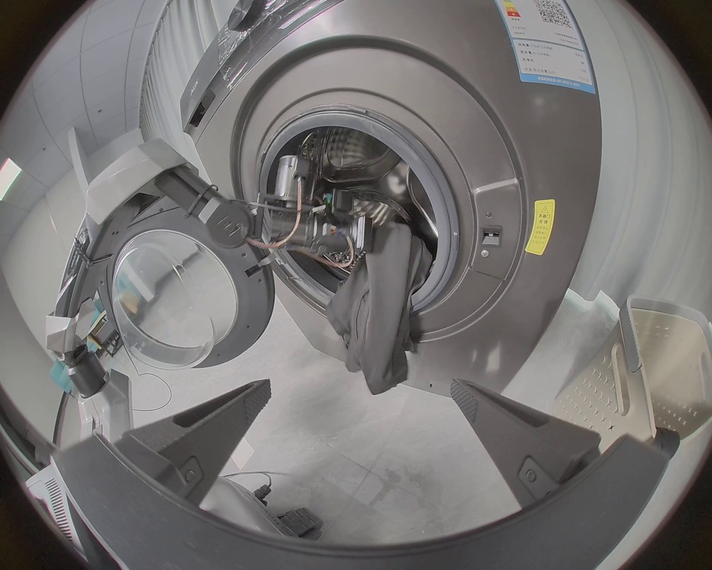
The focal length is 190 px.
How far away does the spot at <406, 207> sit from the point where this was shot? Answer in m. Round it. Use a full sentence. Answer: From the look of it, the spot at <406, 207> is 0.48 metres from the camera.
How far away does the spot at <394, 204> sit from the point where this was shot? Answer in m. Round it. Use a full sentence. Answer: From the look of it, the spot at <394, 204> is 0.49 metres from the camera.
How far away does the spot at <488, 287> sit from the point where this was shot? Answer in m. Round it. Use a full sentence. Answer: From the look of it, the spot at <488, 287> is 0.20 metres from the camera.
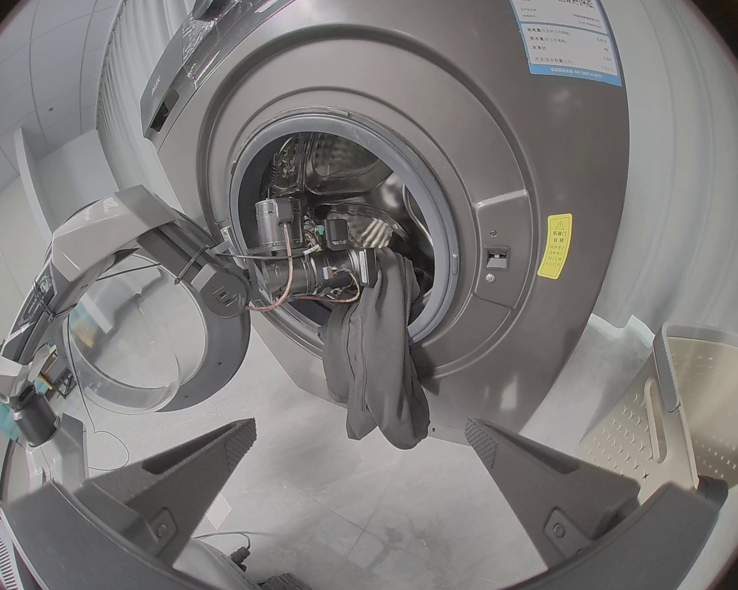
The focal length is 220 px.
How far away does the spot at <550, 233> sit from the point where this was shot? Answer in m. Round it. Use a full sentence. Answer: From the look of it, the spot at <550, 233> is 0.14 metres from the camera.
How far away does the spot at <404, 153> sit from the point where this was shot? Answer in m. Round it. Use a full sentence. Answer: From the look of it, the spot at <404, 153> is 0.16 metres from the camera.
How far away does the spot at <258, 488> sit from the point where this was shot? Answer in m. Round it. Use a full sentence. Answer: From the look of it, the spot at <258, 488> is 0.42 metres from the camera.
